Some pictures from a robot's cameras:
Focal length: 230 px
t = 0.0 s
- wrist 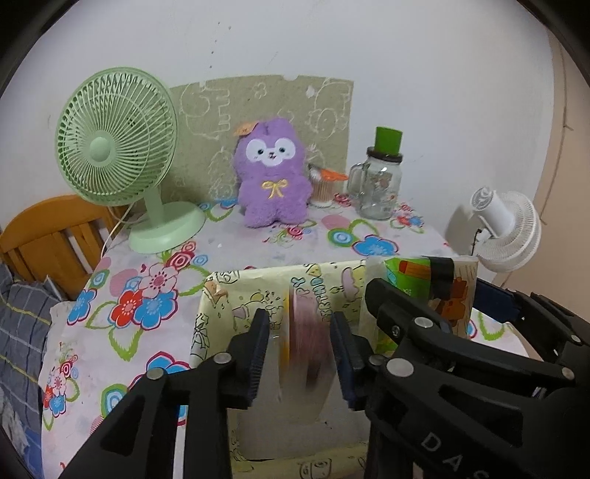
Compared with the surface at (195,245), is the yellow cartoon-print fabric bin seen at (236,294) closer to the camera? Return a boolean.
True

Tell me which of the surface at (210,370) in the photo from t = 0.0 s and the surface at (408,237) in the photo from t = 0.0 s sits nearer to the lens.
The surface at (210,370) in the photo from t = 0.0 s

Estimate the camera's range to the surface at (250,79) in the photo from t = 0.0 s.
34.6 centimetres

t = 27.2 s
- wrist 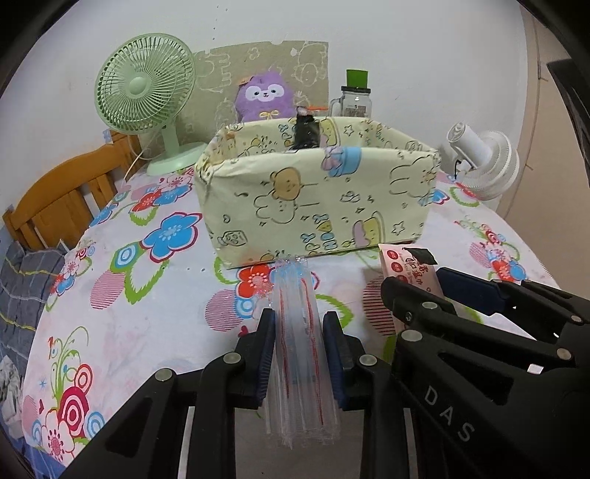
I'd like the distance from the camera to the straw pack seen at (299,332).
10.3 centimetres

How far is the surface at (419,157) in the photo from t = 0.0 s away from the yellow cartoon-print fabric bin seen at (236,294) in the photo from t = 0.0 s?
58.4 centimetres

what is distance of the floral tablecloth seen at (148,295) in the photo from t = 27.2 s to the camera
17.8 centimetres

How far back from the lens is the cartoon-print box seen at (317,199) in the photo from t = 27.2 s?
15.6 centimetres

